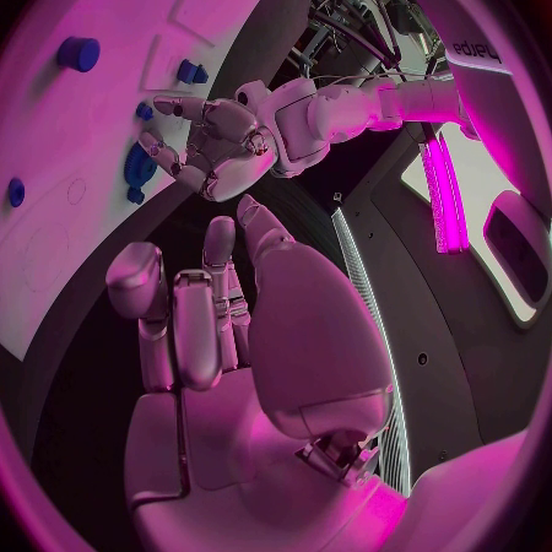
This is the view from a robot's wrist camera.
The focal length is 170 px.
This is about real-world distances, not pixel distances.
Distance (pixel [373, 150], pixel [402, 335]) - 2.70 m.
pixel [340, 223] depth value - 2.91 m.
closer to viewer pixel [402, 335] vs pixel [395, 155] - Pixel [402, 335].
